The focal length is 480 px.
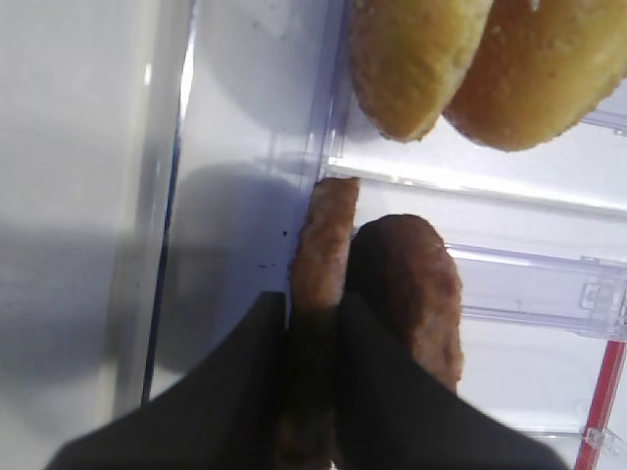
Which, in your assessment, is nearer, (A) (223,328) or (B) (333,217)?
(B) (333,217)

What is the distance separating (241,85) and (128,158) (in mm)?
53

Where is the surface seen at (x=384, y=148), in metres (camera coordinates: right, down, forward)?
(0.030, -0.031, 0.208)

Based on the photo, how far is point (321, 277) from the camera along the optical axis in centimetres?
11.1

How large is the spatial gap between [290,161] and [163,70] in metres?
0.060

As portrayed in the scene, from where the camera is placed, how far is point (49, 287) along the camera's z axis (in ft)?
0.626

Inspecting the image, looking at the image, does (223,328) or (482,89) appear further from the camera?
(223,328)

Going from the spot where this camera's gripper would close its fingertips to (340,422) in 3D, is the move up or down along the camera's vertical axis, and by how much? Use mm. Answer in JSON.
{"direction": "down", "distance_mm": 19}

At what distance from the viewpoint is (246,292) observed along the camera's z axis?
208 mm

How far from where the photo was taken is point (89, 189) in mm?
187

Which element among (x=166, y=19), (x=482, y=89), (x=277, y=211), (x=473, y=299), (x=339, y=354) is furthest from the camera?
(x=473, y=299)

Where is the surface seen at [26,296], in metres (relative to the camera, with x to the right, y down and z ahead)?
(-0.114, 0.030, 0.190)

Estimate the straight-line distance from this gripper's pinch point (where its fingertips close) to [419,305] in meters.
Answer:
0.029

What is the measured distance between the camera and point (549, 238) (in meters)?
0.230

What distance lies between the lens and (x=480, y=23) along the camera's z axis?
0.346 ft

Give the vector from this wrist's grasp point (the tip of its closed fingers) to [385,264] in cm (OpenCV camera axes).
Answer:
(2.1, -1.2, 2.1)

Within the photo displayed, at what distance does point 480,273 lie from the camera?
227mm

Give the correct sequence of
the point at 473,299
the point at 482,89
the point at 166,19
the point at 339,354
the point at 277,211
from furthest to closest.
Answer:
the point at 473,299, the point at 277,211, the point at 166,19, the point at 482,89, the point at 339,354

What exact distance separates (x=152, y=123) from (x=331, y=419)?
0.435ft

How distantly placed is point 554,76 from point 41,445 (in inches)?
9.13

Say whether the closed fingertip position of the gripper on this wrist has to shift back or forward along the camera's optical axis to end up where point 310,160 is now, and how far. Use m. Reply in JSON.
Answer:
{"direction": "forward", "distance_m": 0.080}

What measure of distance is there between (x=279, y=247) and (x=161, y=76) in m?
0.083

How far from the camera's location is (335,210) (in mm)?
121

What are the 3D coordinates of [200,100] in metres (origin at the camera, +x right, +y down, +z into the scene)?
(-0.046, -0.048, 0.190)

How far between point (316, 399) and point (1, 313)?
14.9 centimetres

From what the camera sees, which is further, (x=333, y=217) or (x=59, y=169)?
(x=59, y=169)

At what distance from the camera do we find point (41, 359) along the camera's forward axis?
0.641 feet
